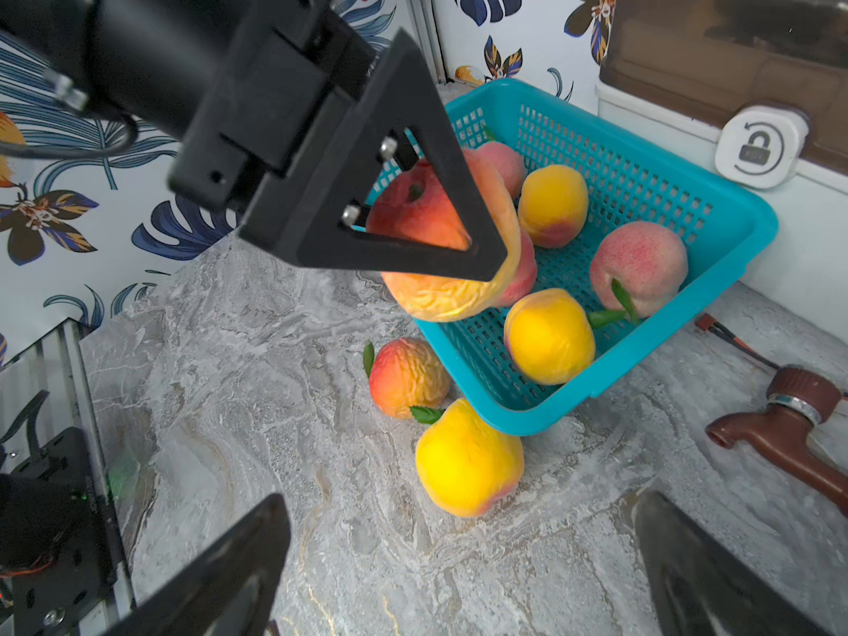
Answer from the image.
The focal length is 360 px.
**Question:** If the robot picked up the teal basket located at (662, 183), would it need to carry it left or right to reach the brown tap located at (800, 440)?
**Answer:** right

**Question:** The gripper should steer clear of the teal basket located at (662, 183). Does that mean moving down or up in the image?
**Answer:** down

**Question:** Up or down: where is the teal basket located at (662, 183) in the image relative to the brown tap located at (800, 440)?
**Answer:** up

